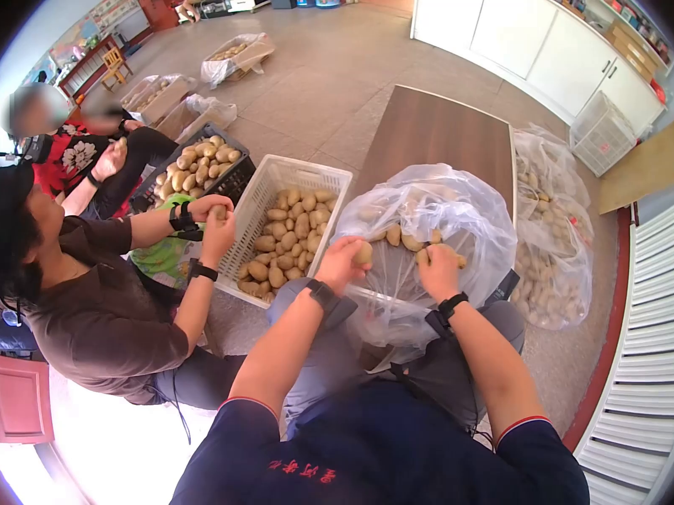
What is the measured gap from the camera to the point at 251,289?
32.18 inches

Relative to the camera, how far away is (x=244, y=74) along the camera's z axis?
1.41 metres

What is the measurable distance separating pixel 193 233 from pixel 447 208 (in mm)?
668

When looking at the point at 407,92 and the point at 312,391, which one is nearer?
the point at 312,391

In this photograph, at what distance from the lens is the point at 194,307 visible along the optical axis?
1.583ft

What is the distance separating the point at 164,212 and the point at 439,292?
682 millimetres

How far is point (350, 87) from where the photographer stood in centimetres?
130.5

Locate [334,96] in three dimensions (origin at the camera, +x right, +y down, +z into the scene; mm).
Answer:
(-17, -889, 1277)

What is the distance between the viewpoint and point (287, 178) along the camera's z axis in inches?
35.48

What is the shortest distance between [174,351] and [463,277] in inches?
27.34

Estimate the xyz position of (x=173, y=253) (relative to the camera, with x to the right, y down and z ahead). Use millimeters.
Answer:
(-469, -2, 640)

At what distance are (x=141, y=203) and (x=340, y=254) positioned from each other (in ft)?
2.93

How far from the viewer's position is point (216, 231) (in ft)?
1.80

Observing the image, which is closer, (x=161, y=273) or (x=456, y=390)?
(x=456, y=390)

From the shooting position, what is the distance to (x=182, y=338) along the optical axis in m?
0.42

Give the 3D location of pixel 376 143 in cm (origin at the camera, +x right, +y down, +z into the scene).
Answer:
(13.3, -37.6, 83.1)

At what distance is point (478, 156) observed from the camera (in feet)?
2.62

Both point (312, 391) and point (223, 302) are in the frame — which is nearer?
point (312, 391)

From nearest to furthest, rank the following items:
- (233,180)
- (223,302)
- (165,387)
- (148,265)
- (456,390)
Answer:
(456,390) → (165,387) → (148,265) → (233,180) → (223,302)

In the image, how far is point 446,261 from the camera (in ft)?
1.75

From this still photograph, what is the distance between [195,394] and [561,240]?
1.47 metres

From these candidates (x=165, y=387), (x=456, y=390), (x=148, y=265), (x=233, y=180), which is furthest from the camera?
(x=233, y=180)

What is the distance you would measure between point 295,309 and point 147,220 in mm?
470
